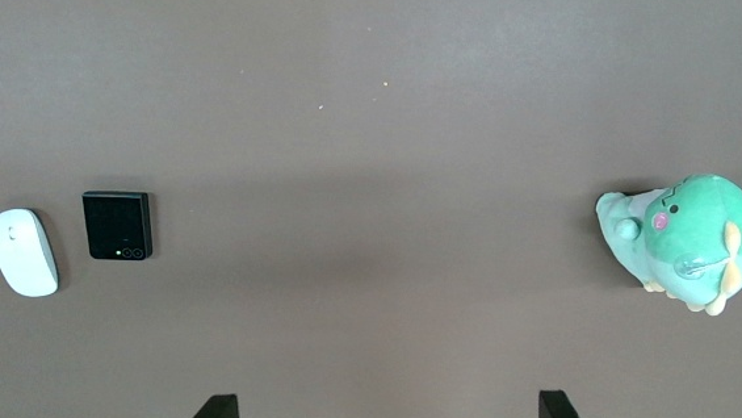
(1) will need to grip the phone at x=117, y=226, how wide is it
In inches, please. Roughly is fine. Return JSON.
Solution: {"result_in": 3}
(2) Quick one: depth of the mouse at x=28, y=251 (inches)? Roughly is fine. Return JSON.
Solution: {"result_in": 24}
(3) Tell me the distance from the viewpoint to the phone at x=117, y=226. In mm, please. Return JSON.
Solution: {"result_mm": 610}
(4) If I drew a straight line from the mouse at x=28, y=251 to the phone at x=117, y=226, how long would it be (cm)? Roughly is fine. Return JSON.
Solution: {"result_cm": 11}
